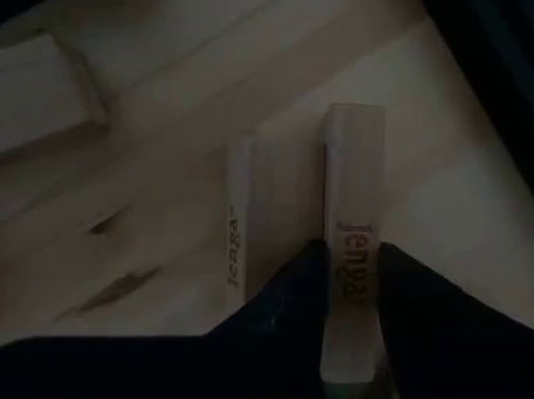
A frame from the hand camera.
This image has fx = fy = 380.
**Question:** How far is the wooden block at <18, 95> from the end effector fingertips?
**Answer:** 9.4 cm

